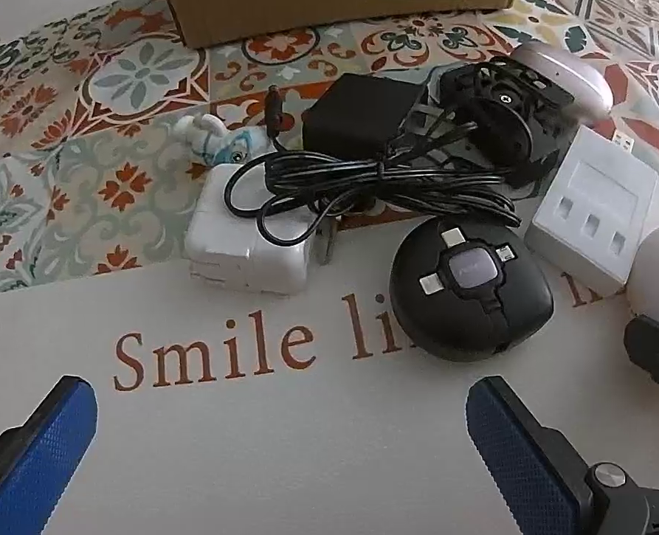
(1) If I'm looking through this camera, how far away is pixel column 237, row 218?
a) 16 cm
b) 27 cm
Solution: a
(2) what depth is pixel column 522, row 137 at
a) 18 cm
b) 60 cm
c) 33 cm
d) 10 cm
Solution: a
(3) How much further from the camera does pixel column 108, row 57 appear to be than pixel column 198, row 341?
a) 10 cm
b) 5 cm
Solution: a
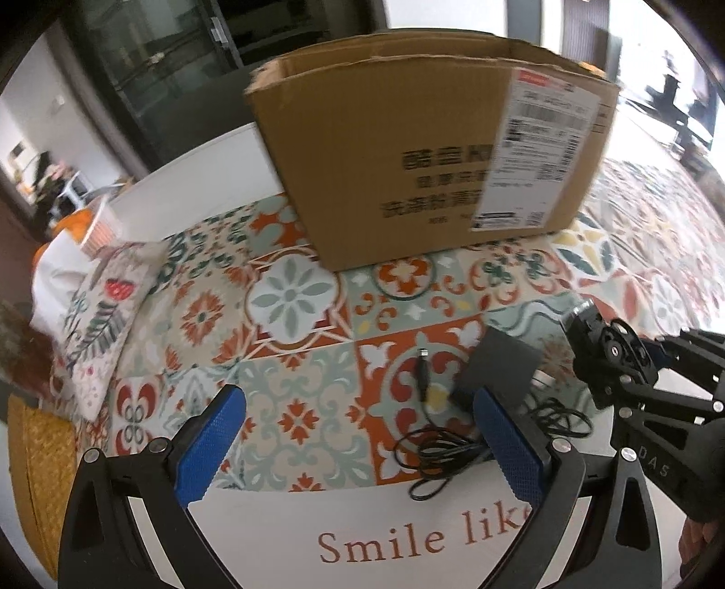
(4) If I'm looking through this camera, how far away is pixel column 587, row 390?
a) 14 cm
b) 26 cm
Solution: a
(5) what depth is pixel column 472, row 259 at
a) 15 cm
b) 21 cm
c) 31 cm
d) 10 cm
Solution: b
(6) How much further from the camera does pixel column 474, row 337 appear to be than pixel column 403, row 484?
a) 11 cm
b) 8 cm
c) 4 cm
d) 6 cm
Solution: c
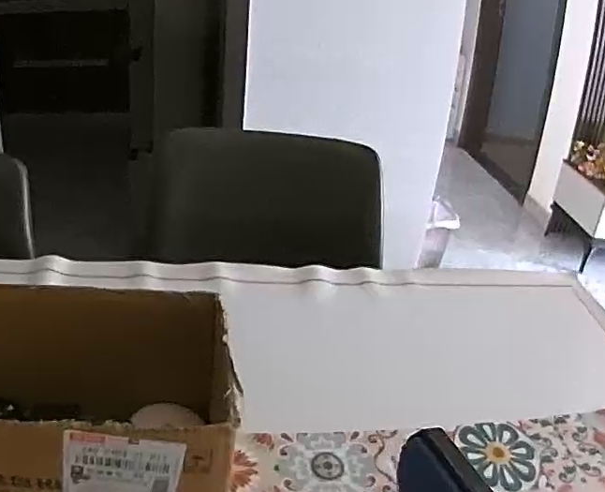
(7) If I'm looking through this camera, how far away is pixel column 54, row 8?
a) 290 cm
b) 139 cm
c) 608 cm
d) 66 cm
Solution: a
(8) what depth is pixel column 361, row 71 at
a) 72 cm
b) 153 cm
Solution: b
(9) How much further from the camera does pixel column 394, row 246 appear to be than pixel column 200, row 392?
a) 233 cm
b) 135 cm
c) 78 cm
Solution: b
